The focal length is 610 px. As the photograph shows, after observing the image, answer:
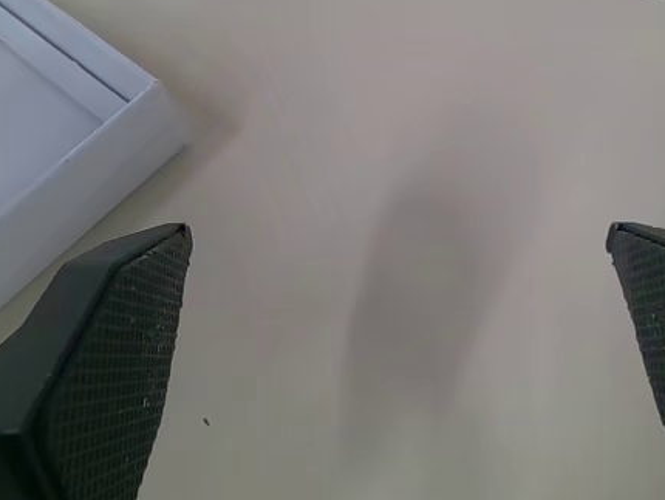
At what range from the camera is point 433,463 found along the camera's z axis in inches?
5.37

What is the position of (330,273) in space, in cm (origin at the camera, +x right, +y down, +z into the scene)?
(-0.1, 0.6, 15.7)

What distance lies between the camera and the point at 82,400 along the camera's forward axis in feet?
0.213

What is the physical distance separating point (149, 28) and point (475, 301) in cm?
14.3

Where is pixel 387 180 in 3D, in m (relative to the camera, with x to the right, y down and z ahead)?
(0.015, -0.019, 0.168)

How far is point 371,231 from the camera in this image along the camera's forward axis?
0.162 meters

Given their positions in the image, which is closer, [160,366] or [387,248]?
[160,366]

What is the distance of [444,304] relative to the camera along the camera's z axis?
151mm

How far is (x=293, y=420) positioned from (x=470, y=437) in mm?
40

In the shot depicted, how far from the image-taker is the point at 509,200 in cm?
16.2

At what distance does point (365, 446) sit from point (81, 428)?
8.5cm

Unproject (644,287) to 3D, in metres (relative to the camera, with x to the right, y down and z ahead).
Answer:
(0.047, 0.006, 0.091)

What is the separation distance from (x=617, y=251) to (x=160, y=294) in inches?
2.85

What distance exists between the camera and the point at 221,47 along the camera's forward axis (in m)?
0.198

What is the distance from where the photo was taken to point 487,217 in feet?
0.526

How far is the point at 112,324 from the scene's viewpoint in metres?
0.071

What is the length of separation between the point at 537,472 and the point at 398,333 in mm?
42

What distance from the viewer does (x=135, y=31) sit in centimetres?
20.6

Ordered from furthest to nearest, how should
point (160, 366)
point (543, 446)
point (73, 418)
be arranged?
point (543, 446) → point (160, 366) → point (73, 418)

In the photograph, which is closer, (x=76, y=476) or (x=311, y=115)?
(x=76, y=476)

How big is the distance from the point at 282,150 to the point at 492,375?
3.34 inches

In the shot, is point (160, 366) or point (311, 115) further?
point (311, 115)

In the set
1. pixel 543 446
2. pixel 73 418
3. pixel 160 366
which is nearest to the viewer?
pixel 73 418
